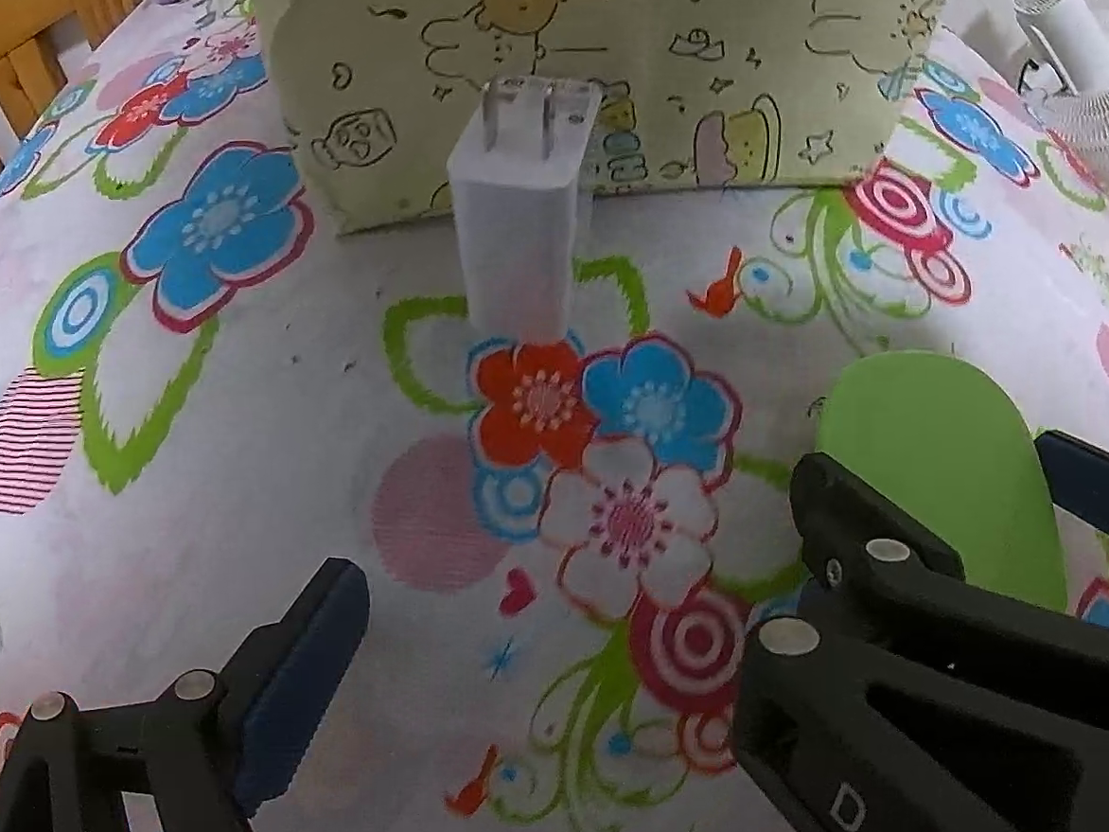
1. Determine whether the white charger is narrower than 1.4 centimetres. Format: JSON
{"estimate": false}
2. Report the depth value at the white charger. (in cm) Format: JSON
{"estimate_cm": 11.3}
